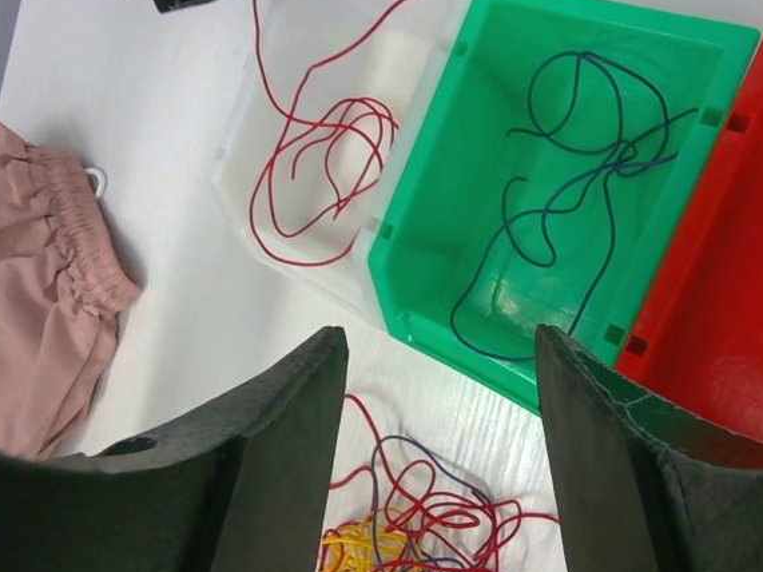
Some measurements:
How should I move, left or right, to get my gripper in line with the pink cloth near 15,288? Left.
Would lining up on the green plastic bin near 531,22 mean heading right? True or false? True.
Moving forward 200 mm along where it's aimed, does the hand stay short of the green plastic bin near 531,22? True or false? False.
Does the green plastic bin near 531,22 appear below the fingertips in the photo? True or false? False.
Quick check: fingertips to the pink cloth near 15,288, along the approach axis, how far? 19.2 cm.
